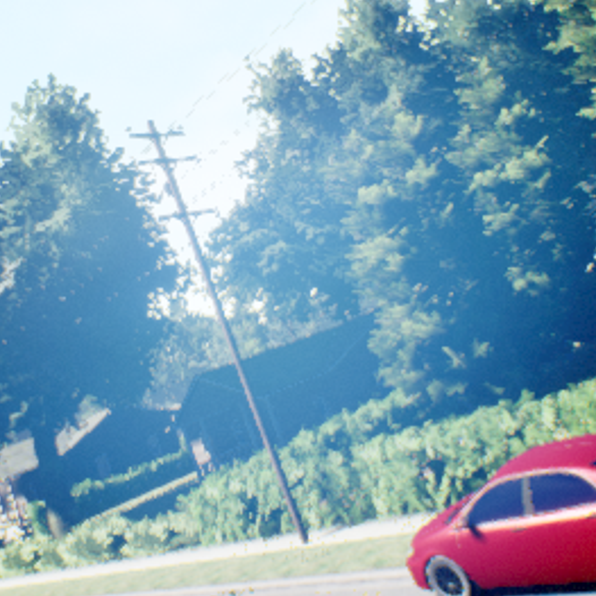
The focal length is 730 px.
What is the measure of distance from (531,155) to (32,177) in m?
26.4

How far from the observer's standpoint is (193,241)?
20013mm

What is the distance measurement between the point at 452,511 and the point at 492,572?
1230 millimetres

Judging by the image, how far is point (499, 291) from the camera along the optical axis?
33.9 meters

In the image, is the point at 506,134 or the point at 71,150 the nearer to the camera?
the point at 71,150

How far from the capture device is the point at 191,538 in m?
24.5

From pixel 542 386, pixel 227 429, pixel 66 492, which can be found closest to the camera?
pixel 542 386

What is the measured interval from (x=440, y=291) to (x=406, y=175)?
580 cm

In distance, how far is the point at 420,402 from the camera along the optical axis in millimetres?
31987

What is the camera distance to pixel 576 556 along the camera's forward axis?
34.8 ft

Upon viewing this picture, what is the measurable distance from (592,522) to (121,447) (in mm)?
53135

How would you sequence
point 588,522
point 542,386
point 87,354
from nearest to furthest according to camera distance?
1. point 588,522
2. point 542,386
3. point 87,354

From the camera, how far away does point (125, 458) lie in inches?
2343

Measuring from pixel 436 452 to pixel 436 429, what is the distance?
1006 millimetres

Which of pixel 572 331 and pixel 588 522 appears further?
pixel 572 331

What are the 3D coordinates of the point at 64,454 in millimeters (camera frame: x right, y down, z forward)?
(-17939, 11449, 55474)

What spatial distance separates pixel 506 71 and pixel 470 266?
120 ft

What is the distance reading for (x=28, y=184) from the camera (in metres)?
35.3

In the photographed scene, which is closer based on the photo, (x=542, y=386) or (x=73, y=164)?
(x=542, y=386)

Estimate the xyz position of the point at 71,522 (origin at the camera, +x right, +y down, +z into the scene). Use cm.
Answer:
(-1275, 1204, 4111)

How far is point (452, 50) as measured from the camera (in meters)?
53.9

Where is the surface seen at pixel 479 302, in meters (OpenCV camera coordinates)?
(7.42, -0.13, 32.54)

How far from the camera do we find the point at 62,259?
33214 mm
